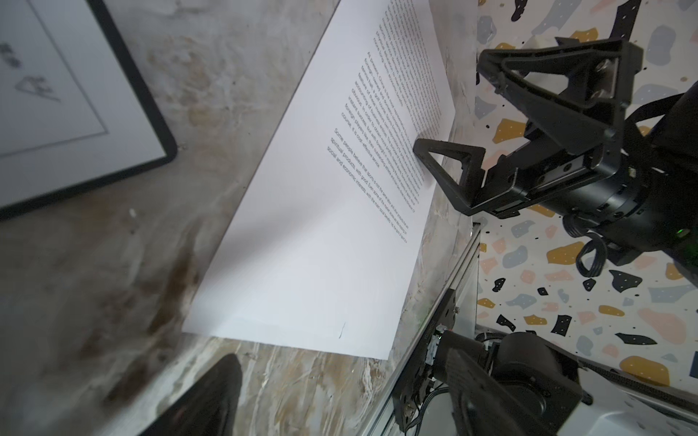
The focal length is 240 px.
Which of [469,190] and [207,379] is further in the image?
[469,190]

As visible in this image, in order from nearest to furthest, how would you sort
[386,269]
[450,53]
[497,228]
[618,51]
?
[618,51]
[386,269]
[450,53]
[497,228]

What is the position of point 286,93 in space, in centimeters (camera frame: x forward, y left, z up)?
(12.6, 2.9, 6.5)

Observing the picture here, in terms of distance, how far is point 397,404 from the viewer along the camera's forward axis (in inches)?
10.70

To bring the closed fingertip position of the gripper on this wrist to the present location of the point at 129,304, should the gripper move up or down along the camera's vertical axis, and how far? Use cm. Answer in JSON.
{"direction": "up", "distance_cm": 2.6}

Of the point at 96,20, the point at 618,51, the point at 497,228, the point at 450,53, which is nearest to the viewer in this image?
the point at 96,20

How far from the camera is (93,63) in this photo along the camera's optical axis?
72 millimetres

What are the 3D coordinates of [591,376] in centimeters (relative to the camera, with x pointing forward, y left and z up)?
(25.3, -25.8, -14.2)

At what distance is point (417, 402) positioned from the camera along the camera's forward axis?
1.030 ft

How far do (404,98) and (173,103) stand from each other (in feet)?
0.616

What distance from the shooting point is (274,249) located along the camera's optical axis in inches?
5.12

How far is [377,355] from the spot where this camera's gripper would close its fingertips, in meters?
0.157

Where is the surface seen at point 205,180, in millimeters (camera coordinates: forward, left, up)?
(101, 57, 19)

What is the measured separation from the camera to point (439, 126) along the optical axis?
0.967 feet

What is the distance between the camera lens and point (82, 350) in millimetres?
78

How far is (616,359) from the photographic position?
497mm

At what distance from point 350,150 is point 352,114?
2.3 cm

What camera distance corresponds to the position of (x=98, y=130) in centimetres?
7.4

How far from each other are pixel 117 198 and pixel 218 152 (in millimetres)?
38

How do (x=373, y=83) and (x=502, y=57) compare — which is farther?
(x=373, y=83)

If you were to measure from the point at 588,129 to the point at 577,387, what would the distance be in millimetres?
235

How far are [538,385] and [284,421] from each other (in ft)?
0.824

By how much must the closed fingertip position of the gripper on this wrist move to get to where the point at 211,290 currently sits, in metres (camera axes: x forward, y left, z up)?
(0.013, 0.057, 0.026)

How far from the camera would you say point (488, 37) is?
1.382ft

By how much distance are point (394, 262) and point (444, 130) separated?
0.181 metres

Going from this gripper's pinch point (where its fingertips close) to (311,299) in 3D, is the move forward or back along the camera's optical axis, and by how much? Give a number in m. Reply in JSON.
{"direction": "forward", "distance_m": 0.061}

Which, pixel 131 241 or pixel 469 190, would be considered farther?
pixel 469 190
